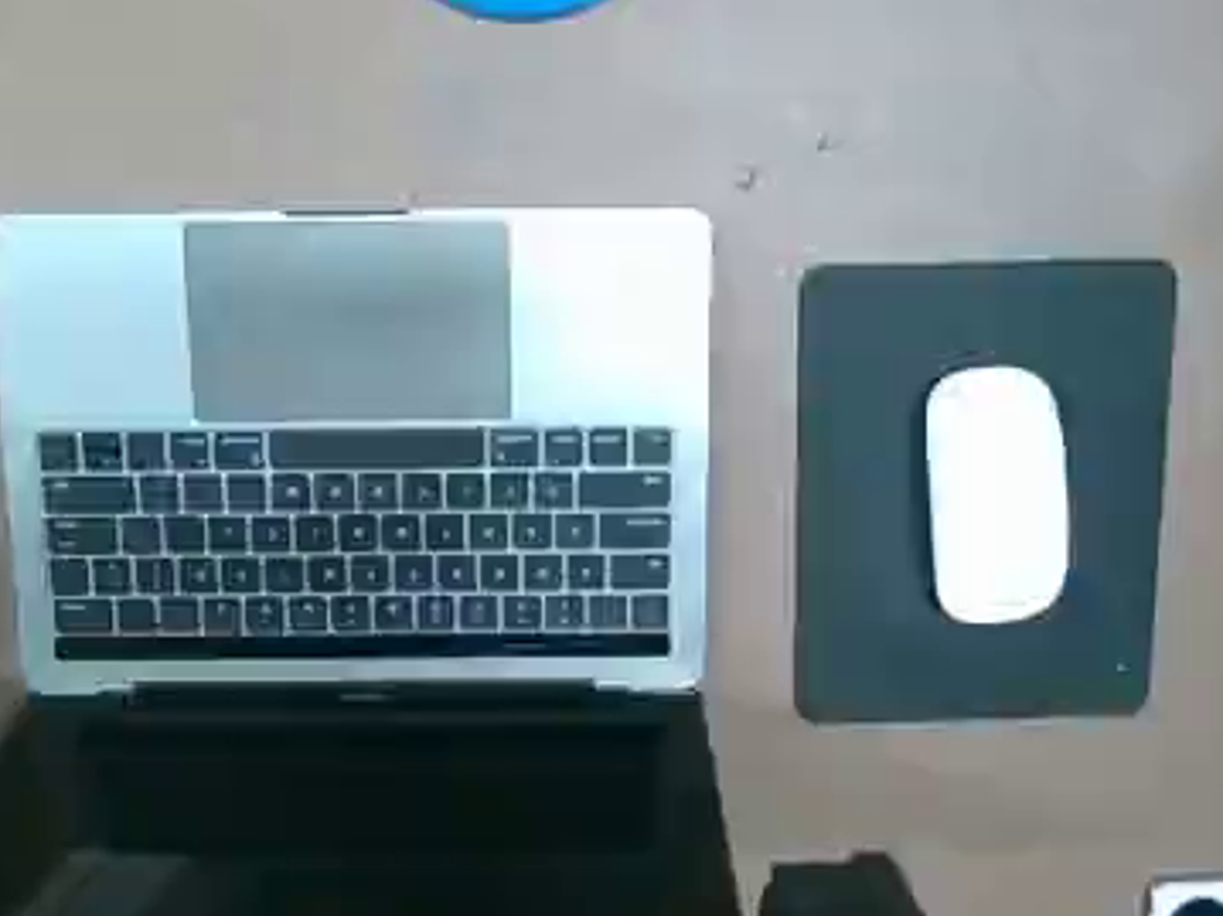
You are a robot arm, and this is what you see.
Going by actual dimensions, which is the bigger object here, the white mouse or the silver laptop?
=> The silver laptop
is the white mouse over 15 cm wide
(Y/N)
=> N
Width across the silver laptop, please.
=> 20.5 cm
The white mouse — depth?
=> 55.5 cm
